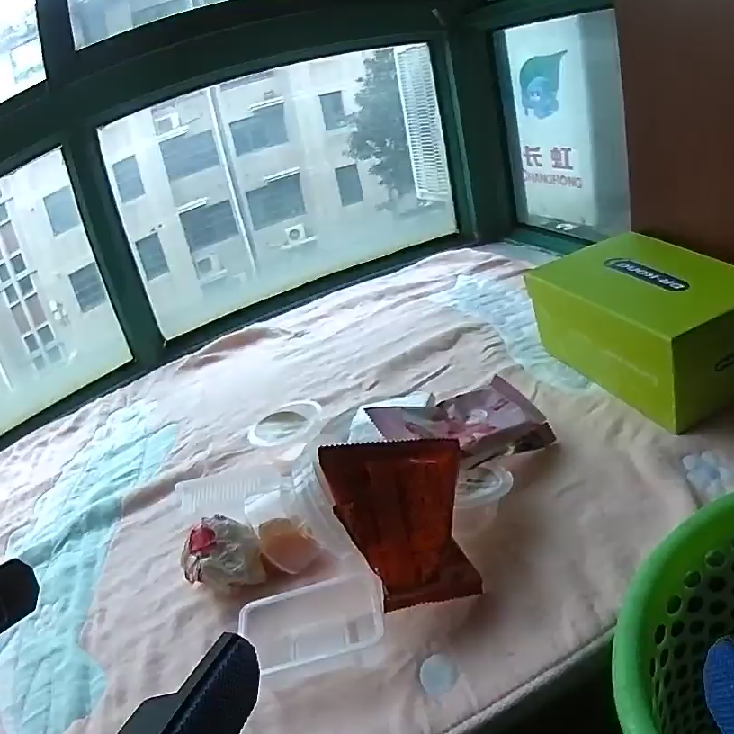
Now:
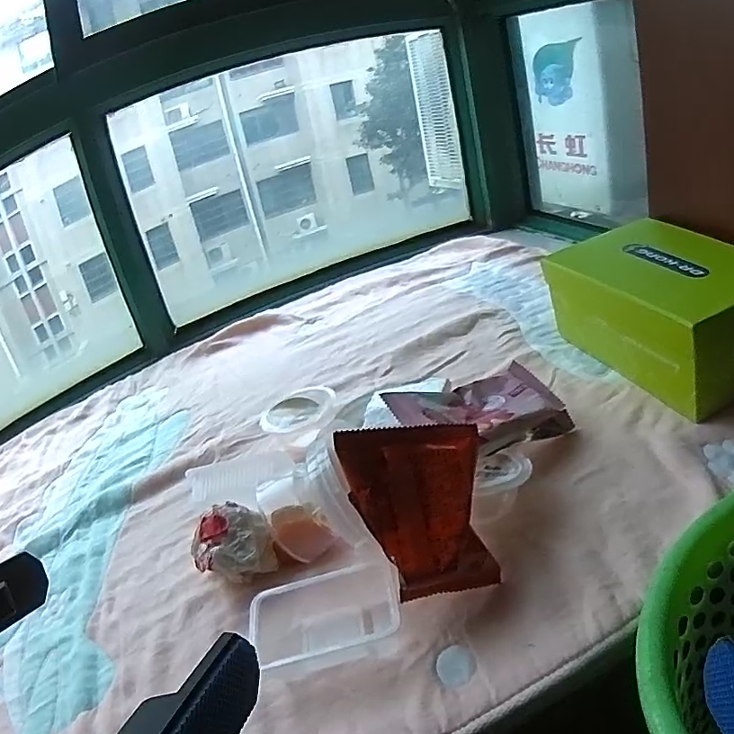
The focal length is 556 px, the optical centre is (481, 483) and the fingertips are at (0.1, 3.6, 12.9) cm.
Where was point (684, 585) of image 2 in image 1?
[660, 595]
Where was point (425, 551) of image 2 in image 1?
[408, 563]
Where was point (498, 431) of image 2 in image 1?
[480, 444]
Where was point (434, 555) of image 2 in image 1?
[416, 567]
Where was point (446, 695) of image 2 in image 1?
[429, 703]
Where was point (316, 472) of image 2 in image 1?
[302, 486]
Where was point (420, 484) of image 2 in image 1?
[402, 498]
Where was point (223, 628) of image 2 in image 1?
[216, 634]
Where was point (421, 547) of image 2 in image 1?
[404, 559]
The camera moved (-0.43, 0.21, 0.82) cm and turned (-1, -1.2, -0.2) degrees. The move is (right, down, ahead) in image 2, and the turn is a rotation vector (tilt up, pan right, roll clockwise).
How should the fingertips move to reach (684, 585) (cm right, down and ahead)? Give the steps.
Same point in image 1: (660, 595)
Lens distortion: too large to triangulate
Estimated depth ≈ 27.4 cm
Right of the camera ≈ 10.6 cm
Down from the camera ≈ 5.3 cm
From the fingertips = (right, down, depth) − fingertips = (10.6, 5.3, 27.4) − (0.1, 3.6, 12.9) = (10.5, 1.7, 14.5) cm
Would closing now pinch that exact spot? no
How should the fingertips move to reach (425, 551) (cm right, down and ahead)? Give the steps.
Same point in image 1: (408, 563)
Lens distortion: small
Without the rotation = (408, 563) rotated by (1, 1.2, 0.2) degrees = (420, 553)
Shift in x = 420 − 425 = -5 px, too small to triangulate
Estimated depth ≈ 28.8 cm
Right of the camera = (x − centre x) × depth ÷ focal length = (425 − 481) × 28.8 ÷ 556 = -2.9 cm
Down from the camera = (y − centre y) × depth ÷ focal length = (551 − 483) × 28.8 ÷ 556 = 3.5 cm
From the fingertips = (right, down, depth) − fingertips = (-2.9, 3.5, 28.8) − (0.1, 3.6, 12.9) = (-3.0, -0.1, 15.9) cm
Would closing now pinch that exact spot? no
